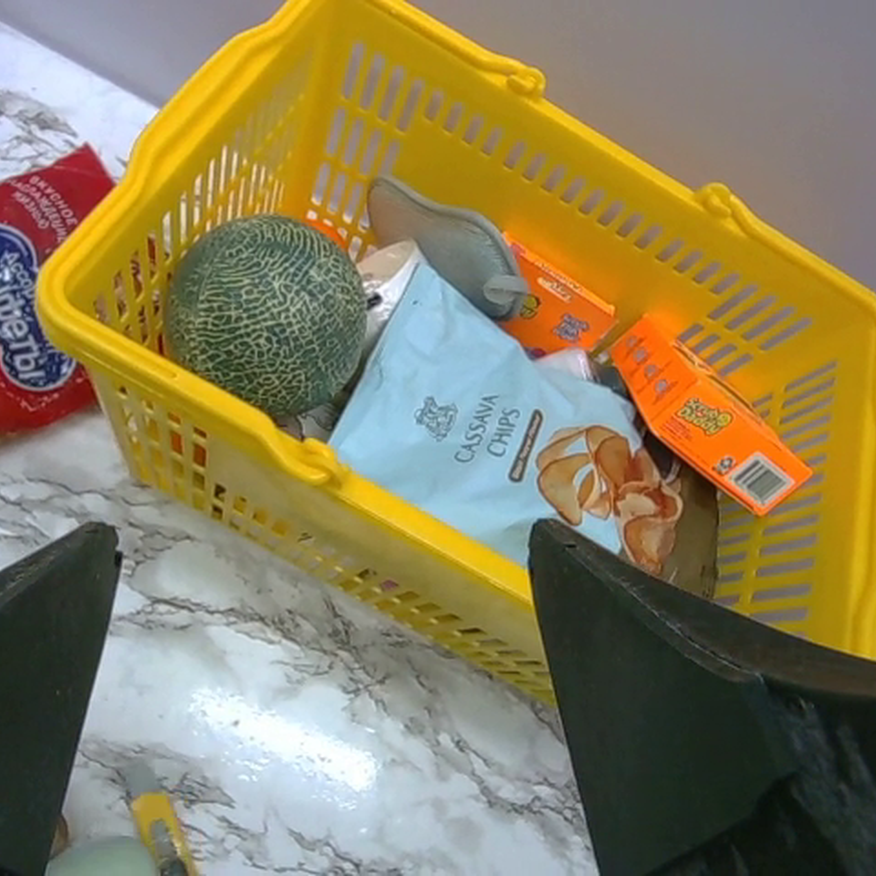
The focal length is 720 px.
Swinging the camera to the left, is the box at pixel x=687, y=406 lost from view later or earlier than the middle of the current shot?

Earlier

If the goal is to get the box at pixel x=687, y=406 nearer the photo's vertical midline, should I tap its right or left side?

Right

